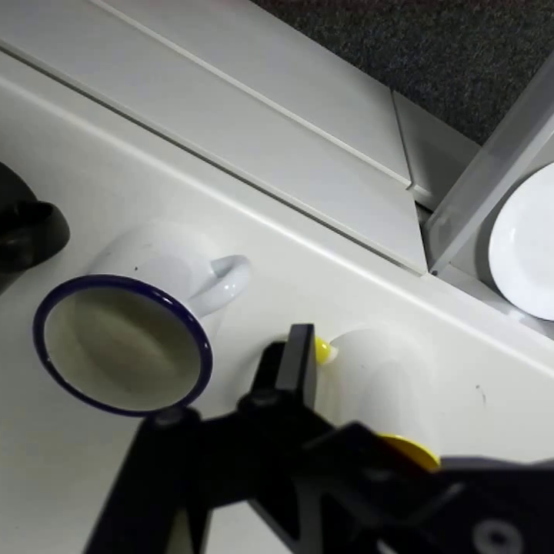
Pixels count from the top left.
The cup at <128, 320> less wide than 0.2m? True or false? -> True
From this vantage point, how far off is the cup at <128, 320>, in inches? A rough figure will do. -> Around 14in
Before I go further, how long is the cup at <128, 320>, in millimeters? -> Around 113mm
